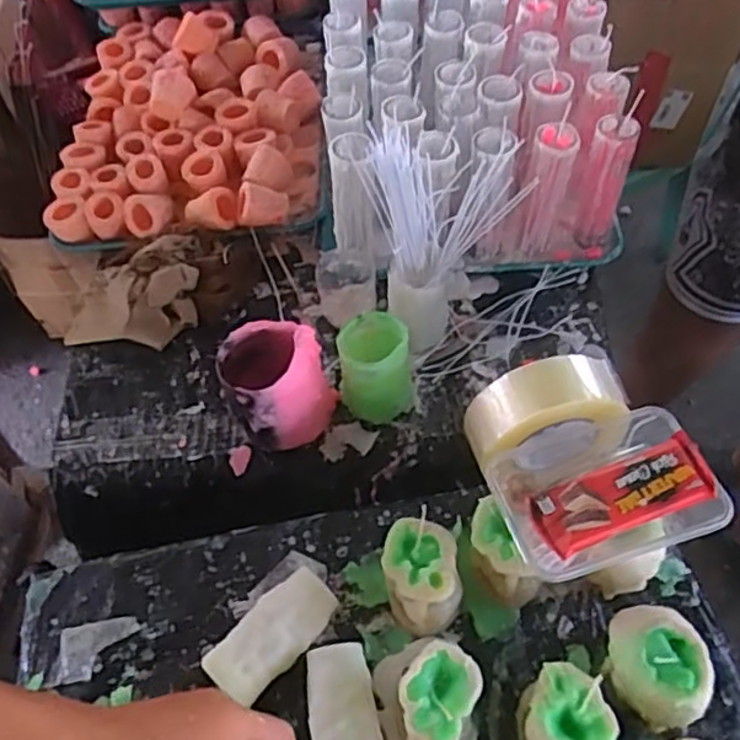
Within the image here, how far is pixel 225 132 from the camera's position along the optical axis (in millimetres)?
910

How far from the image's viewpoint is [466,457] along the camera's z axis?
2.343 ft

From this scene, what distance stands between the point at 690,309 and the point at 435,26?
0.54 meters

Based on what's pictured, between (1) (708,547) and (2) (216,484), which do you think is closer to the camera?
(2) (216,484)

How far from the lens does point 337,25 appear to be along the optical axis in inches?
33.73

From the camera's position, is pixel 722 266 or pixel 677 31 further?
pixel 677 31

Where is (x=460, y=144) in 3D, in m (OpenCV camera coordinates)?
(0.089, -0.221, 0.729)

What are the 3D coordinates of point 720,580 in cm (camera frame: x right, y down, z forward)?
(62.2, 37.4, 131.6)

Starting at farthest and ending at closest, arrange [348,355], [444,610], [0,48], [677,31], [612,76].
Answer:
[0,48] → [677,31] → [612,76] → [348,355] → [444,610]

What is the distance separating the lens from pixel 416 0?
0.90m

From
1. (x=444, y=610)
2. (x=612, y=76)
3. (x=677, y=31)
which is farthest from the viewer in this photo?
(x=677, y=31)

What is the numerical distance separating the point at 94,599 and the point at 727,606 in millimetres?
1106

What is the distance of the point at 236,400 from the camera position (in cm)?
66.1

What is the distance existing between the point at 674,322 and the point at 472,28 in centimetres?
53.4

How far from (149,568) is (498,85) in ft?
1.95

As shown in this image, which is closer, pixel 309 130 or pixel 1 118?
pixel 309 130

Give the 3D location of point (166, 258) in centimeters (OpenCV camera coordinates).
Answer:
(-22.6, -12.4, 82.5)

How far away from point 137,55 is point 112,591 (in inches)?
29.29

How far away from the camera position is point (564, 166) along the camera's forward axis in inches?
29.45

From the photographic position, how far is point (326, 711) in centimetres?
55.5

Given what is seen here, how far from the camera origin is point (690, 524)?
1.805 ft

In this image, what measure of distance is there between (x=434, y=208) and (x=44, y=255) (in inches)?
39.07

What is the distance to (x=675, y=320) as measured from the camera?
110.7 centimetres
